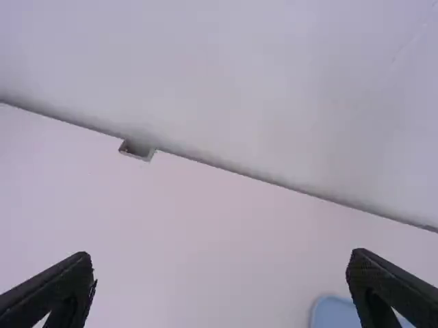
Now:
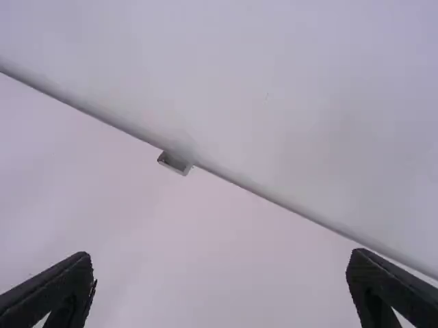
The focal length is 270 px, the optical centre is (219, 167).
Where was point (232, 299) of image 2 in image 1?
[209, 274]
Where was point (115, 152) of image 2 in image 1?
[75, 149]
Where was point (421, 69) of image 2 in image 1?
[349, 10]
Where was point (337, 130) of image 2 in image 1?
[285, 89]
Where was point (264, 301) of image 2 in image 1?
[241, 271]
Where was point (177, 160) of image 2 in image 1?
[140, 147]
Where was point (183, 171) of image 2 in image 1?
[146, 157]
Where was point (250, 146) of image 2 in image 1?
[207, 121]
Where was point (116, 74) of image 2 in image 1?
[58, 67]
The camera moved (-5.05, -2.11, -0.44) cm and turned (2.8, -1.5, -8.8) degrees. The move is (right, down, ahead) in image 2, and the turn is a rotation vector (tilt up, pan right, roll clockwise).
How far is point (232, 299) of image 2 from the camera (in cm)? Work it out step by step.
Same point in image 1: (209, 274)
Lens distortion: small
Without the rotation = (209, 274) rotated by (-2.8, 1.5, 8.8) degrees = (198, 287)
Disparity in x = 198 - 232 = -34 px
Pixels from centre = 198 - 219 = -21 px
Depth = (focal length × move right - pixels from centre × move ahead) / disparity = (270 × (-5.05) - (-21) × (-0.44)) / (-34) = (-1363.5 - 9.24) / (-34) = -1372.74 / (-34) = 40.4 cm
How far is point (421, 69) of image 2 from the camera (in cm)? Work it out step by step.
Same point in image 1: (349, 10)
Lens distortion: small
Without the rotation = (349, 10) rotated by (-2.8, 1.5, 8.8) degrees = (376, 47)
Disparity in x = 376 - 421 = -45 px
Pixels from centre = 376 - 219 = 157 px
Depth = (focal length × move right - pixels from centre × move ahead) / disparity = (270 × (-5.05) - 157 × (-0.44)) / (-45) = (-1363.5 - (-69.08)) / (-45) = -1294.42 / (-45) = 28.8 cm
